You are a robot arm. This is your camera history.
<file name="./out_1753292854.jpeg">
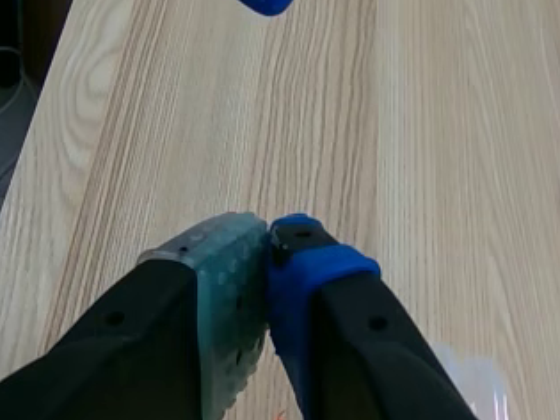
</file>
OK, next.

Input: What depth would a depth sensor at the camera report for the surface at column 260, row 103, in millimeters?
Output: 445 mm
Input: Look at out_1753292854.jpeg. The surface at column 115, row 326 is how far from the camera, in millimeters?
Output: 90 mm
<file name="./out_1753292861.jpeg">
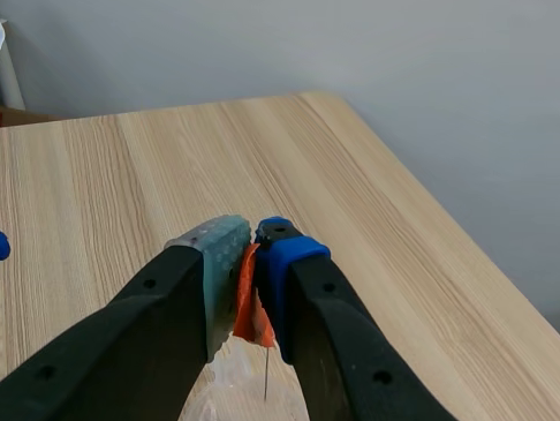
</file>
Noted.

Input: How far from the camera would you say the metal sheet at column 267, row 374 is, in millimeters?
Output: 436 mm
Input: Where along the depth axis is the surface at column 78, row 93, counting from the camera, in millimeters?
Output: 965 mm
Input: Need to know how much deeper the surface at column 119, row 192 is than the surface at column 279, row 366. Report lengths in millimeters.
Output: 154 mm
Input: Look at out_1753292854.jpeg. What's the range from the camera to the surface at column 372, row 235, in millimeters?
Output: 413 mm
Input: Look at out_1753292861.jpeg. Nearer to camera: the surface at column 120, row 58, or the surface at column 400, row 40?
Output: The surface at column 400, row 40
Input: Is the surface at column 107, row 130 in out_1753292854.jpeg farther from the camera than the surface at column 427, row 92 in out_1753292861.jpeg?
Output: Nope
